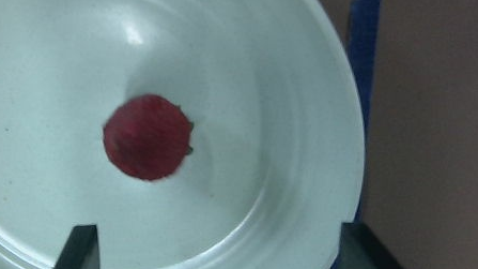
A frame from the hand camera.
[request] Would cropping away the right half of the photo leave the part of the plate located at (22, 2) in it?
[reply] yes
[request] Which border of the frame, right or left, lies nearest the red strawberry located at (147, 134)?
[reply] left
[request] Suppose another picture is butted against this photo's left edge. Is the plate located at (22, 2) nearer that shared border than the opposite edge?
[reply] yes
